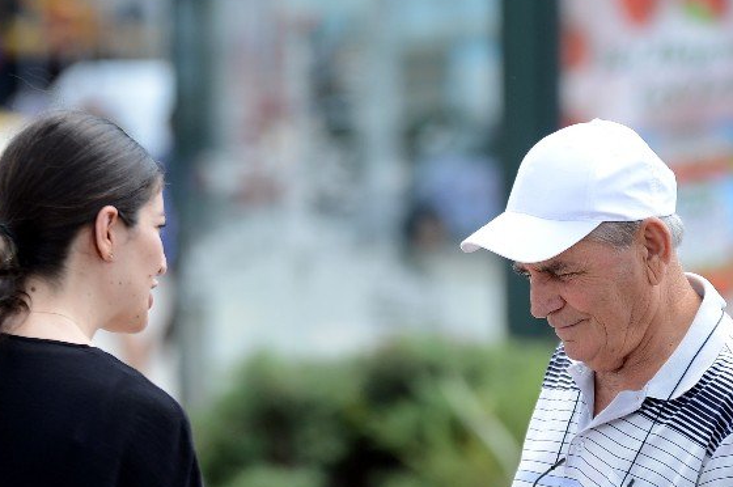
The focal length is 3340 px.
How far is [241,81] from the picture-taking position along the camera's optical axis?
60.4 ft

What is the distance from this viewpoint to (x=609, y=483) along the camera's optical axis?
15.5ft

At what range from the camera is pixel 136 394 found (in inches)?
163

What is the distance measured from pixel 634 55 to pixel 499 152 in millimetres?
983

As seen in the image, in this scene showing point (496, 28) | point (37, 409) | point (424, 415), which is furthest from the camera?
point (496, 28)

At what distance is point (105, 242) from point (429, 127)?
13354 millimetres

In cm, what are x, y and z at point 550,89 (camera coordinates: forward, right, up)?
(1467, 81, 67)

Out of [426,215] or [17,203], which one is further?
[426,215]

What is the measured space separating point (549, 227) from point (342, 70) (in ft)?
44.0

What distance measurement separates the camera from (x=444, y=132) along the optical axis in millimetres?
17553

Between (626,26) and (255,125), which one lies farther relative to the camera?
(255,125)

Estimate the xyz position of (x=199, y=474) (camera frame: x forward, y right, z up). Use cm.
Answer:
(432, -22, -30)

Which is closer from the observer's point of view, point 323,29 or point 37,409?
point 37,409

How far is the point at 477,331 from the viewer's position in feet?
55.8

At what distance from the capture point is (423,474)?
12.7 metres

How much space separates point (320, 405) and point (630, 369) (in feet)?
30.3

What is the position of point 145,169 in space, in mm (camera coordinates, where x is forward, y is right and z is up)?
(4502, -297, 99)

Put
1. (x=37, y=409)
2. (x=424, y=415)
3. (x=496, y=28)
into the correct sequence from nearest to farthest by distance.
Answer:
(x=37, y=409), (x=424, y=415), (x=496, y=28)

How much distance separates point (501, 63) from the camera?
583 inches

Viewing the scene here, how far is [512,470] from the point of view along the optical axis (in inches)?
449

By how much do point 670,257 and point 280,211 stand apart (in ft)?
43.6

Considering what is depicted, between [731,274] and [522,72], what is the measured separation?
64.8 inches

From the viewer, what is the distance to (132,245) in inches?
175
